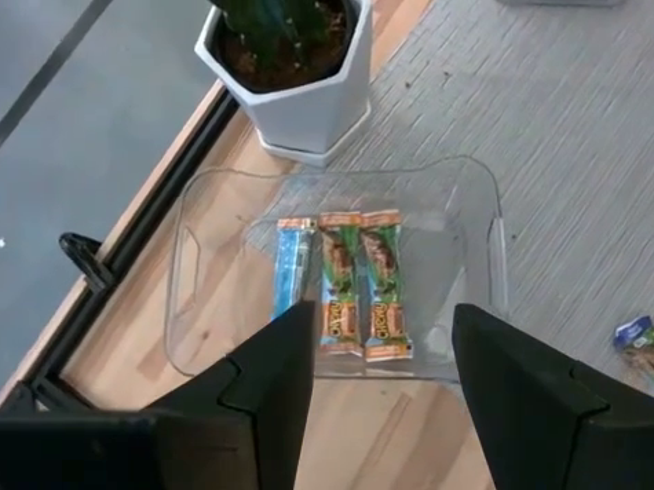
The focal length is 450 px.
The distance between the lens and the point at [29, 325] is 150.5 cm.
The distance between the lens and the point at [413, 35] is 50.6 cm.
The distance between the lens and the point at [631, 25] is 46.1 cm.
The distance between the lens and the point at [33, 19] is 181.1 cm.
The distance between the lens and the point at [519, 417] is 7.5 cm.
